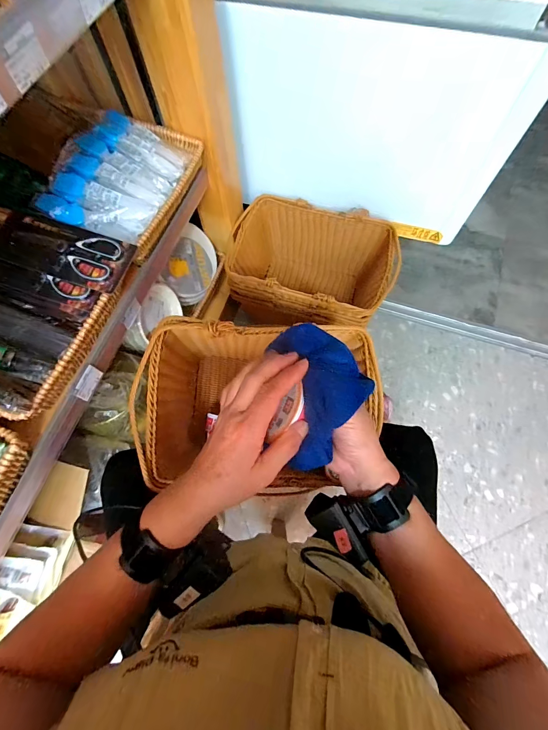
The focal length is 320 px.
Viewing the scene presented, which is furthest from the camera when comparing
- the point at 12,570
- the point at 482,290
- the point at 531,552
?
the point at 482,290

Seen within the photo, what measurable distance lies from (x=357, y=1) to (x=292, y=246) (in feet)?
2.105

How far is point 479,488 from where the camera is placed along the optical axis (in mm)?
1041

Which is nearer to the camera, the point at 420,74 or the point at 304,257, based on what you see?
the point at 420,74

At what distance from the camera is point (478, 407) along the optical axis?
1152 mm

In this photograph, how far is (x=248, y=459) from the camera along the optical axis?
267 millimetres

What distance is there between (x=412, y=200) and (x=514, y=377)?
0.747 metres

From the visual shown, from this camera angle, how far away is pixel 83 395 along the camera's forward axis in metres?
0.612

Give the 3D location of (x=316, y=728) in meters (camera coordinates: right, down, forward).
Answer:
(0.023, 0.196, 0.174)

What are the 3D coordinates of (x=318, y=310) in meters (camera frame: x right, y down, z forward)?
(0.135, -0.167, 0.983)

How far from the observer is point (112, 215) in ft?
2.135

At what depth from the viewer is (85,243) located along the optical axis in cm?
60.8

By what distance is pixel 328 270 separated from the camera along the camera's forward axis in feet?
4.067

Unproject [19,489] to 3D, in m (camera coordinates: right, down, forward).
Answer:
(-0.429, 0.209, 0.544)

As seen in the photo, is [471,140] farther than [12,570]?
Yes

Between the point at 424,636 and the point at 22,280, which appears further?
the point at 22,280

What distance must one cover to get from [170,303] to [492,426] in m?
1.170

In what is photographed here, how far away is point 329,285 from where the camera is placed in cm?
123.5

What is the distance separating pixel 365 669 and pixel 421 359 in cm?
116.0

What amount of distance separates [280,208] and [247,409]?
3.248 feet

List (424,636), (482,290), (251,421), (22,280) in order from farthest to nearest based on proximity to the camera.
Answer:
(482,290), (22,280), (424,636), (251,421)

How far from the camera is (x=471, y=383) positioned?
1.178 meters

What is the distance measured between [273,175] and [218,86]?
0.392 m
